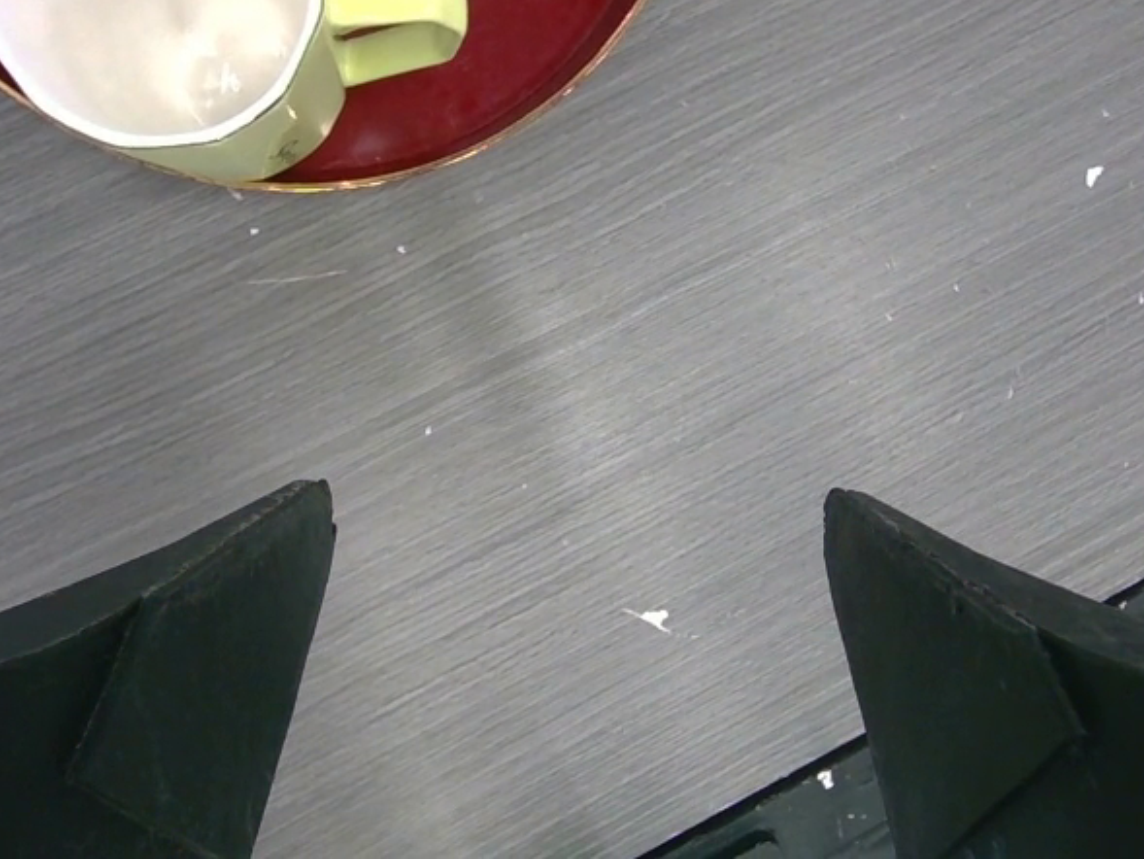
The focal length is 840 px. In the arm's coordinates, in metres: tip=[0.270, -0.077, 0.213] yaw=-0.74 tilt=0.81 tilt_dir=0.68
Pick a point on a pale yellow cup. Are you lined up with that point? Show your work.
Pale yellow cup: at (156, 24)
Where the gripper would land if lowered vertically: (507, 407)
Offset right in the image ≈ -0.104 m
Offset up in the image ≈ 0.118 m
Image right, in the arm's axes = (cos(yaw), sin(yaw)) = (cos(-0.74), sin(-0.74)) = (0.738, -0.674)
Image up, in the arm's axes = (-sin(yaw), cos(yaw)) = (0.674, 0.738)
Move = offset right · image right + offset up · image up = -0.104 · (0.738, -0.674) + 0.118 · (0.674, 0.738) = (0.003, 0.157) m
Goal = tip + move = (0.270, -0.077) + (0.003, 0.157) = (0.273, 0.080) m
Length of the move = √(0.003² + 0.157²) = 0.157 m
Lined up (within 0.02 m)? 0.157 ≥ 0.02, so no
